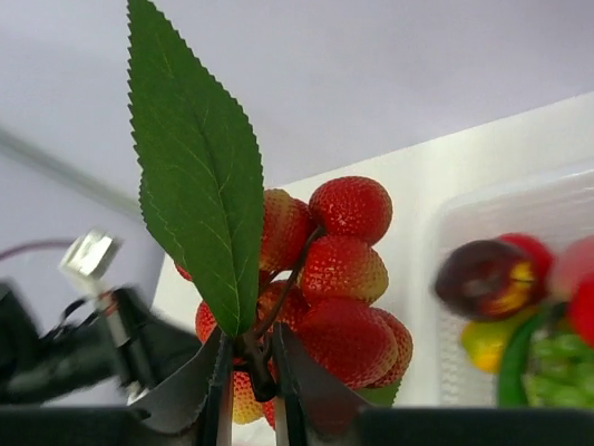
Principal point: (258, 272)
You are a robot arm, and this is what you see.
Query: What are the camera-frame x, y, z coordinates of the green leaf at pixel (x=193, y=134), in millimeters? The axes are x right, y down, z forward.
Result: -17, -37, 116
